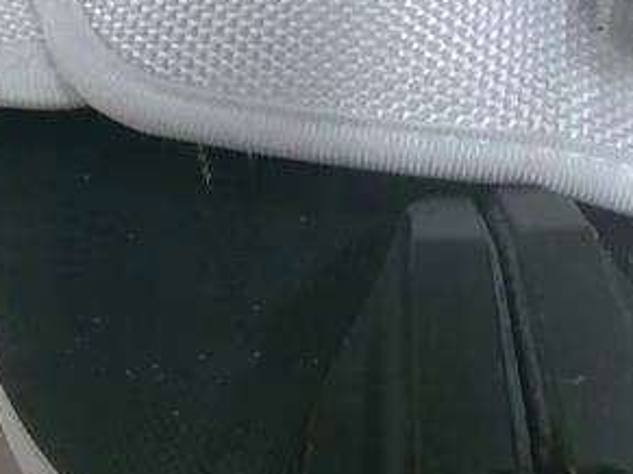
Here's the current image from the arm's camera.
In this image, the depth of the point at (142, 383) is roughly 0.100 meters.
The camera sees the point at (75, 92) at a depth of 0.107 meters.
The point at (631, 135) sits 0.091 meters from the camera.
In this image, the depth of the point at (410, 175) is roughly 0.096 meters.
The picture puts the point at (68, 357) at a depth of 0.104 meters.
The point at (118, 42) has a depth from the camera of 0.103 meters.
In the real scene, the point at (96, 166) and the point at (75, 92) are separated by 0.011 meters, point to point.
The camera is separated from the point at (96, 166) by 0.114 meters.
